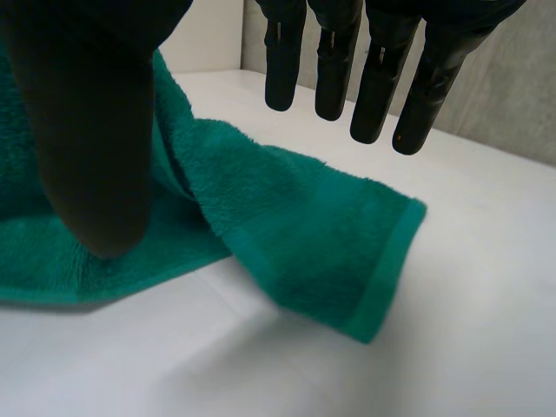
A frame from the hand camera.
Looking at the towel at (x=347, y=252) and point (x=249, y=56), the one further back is point (x=249, y=56).
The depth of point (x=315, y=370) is 18.2 cm.
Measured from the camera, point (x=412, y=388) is 17.9 cm away.
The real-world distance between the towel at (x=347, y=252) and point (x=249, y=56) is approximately 76.7 cm.
